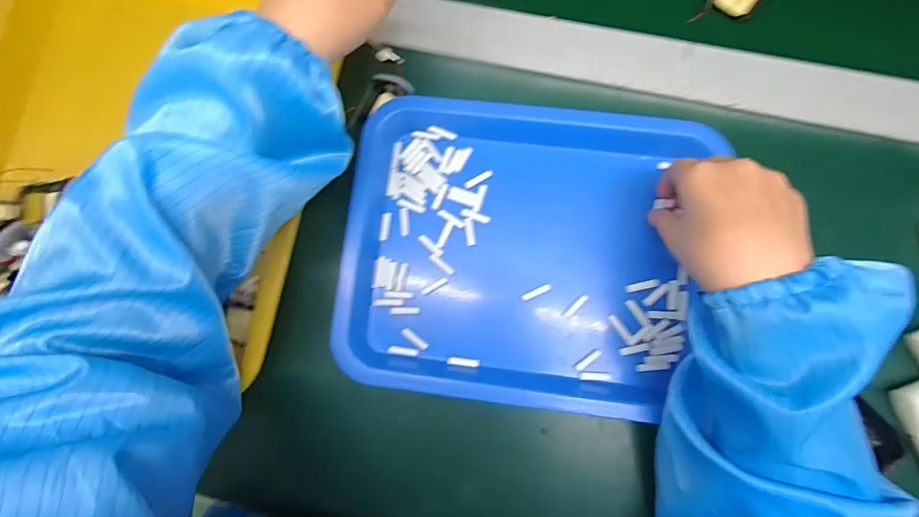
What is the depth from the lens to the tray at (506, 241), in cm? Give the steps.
Opposite edges: (342, 246), (687, 293)
Actual size across the line of sight ≈ 27.1 cm
Apparent size = sqrt((687 - 342)^2 + (293 - 246)^2) = 348 px
Focal length ≈ 450 px
Distance = focal length * actual size / apparent size = 450 * 27.1 / 348 = 35.0 cm
